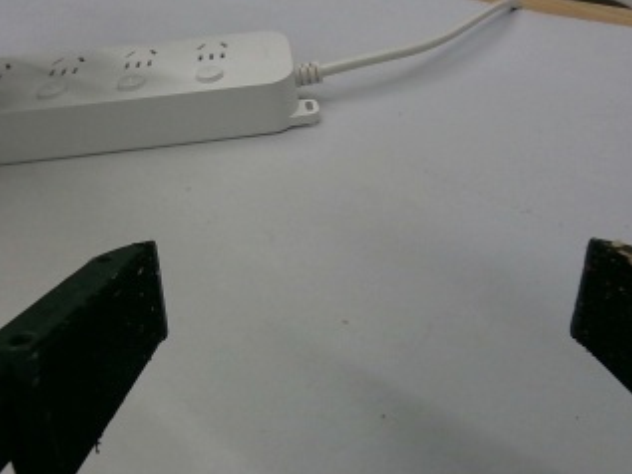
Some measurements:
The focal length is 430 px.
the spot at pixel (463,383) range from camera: 14.3cm
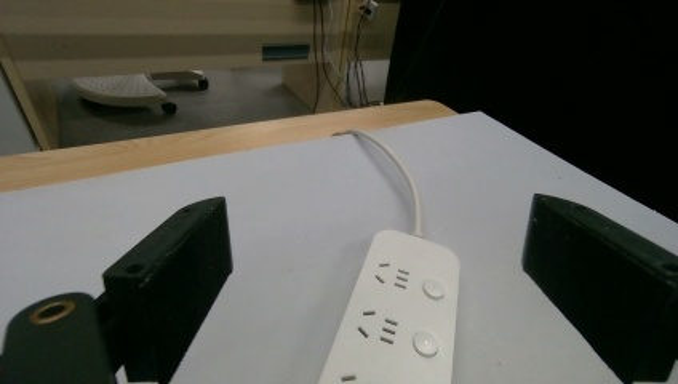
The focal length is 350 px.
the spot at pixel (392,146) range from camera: 43.4cm
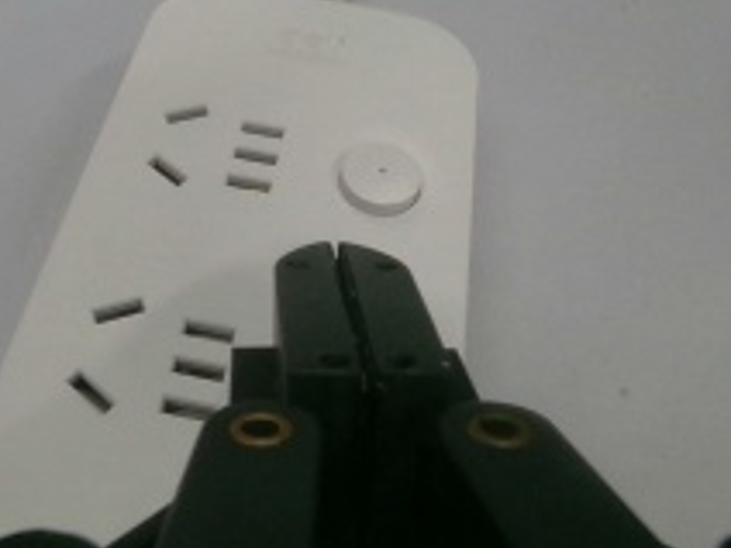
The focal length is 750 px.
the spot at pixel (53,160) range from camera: 15.8cm
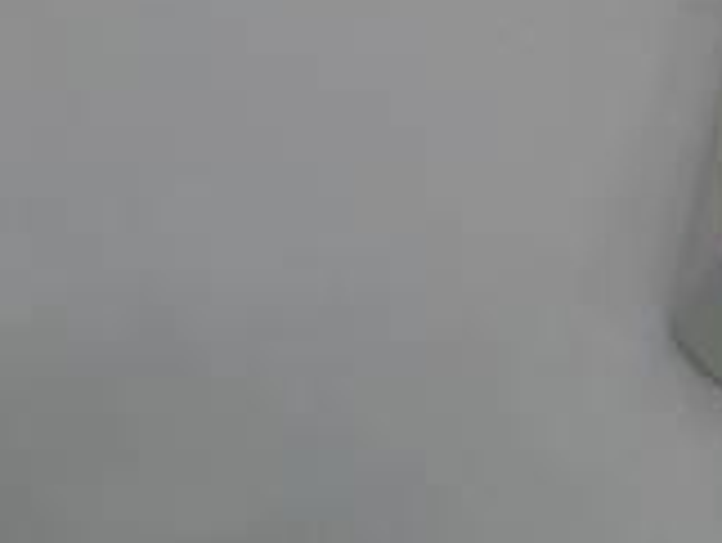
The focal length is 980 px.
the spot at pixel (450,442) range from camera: 22.0cm
